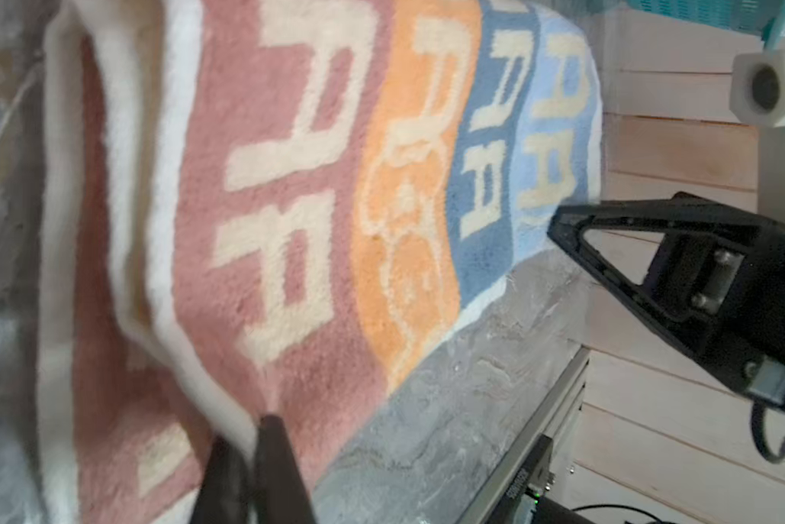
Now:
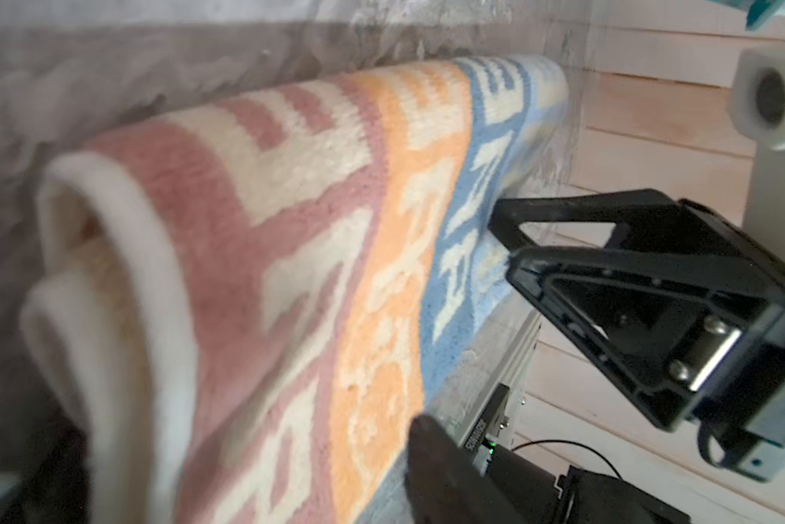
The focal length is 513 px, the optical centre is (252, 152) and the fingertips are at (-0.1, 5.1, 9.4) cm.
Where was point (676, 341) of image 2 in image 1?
[694, 276]
